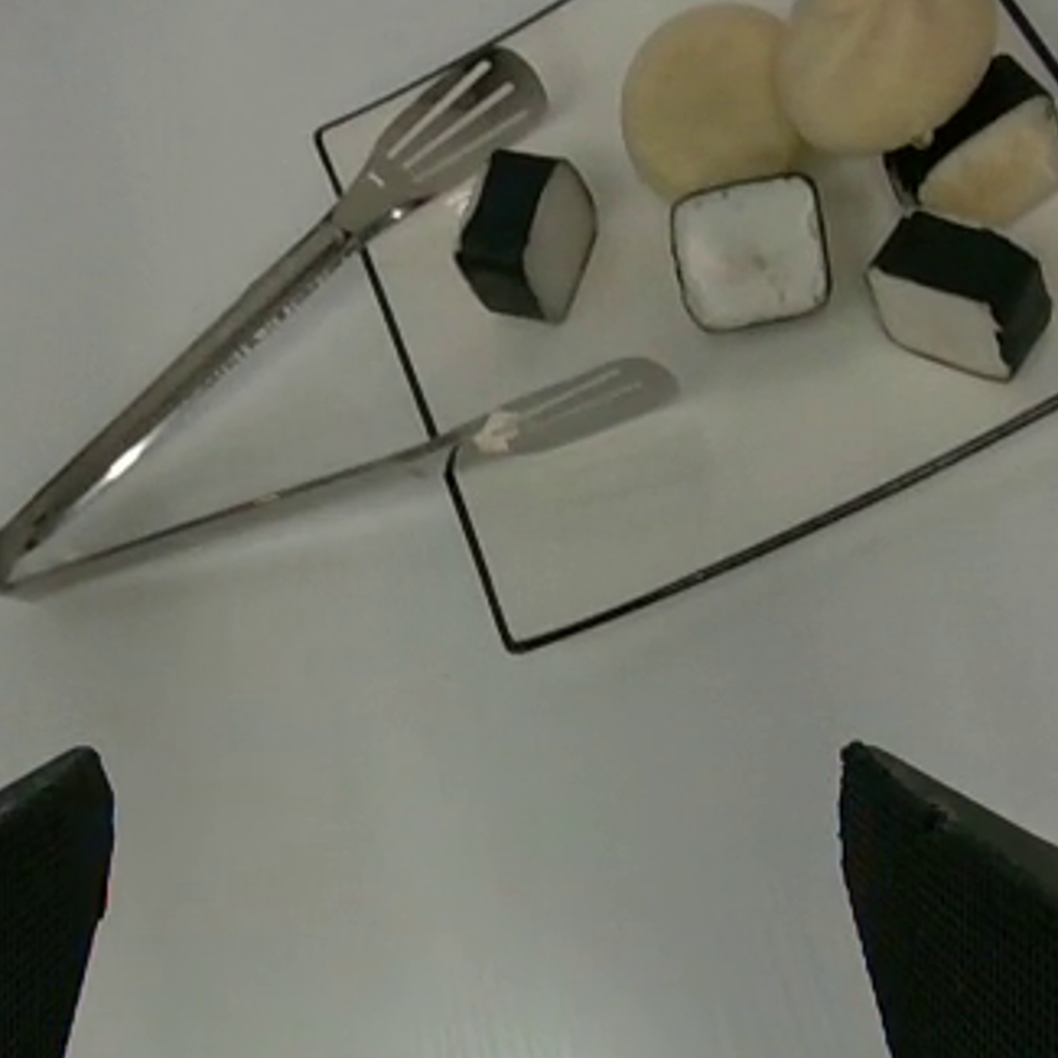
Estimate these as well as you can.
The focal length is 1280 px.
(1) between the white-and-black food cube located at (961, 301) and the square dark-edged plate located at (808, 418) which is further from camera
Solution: square dark-edged plate
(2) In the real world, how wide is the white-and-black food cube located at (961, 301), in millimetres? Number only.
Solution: 50
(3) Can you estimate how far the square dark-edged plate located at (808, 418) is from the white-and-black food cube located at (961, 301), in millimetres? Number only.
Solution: 62
